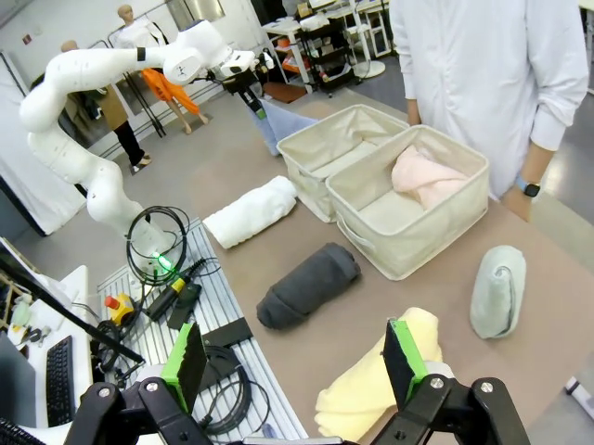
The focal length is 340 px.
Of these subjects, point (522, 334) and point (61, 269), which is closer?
point (522, 334)

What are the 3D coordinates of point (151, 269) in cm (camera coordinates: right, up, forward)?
(-47.4, -12.8, 102.2)

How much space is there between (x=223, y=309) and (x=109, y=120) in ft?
9.206

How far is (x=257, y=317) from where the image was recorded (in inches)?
24.60

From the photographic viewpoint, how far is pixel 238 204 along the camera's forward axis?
0.810 m

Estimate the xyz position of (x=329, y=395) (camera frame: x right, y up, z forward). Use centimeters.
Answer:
(4.7, -24.6, 45.7)

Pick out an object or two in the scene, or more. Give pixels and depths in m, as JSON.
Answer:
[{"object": "yellow roll", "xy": [370, 389], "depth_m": 0.436}, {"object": "black box", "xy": [226, 333], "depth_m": 0.835}]

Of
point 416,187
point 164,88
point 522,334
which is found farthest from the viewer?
point 164,88

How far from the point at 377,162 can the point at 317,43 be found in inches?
112.09

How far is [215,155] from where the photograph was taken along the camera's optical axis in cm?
306.4

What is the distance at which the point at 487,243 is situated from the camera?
609mm

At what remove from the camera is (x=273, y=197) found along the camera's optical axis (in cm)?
80.9

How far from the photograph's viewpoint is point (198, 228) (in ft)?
3.853

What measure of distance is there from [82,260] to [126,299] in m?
2.101

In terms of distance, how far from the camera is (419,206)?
72.7cm

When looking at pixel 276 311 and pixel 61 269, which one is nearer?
pixel 276 311

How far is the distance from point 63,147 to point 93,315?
0.600 m

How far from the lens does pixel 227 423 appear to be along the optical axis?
0.671 metres
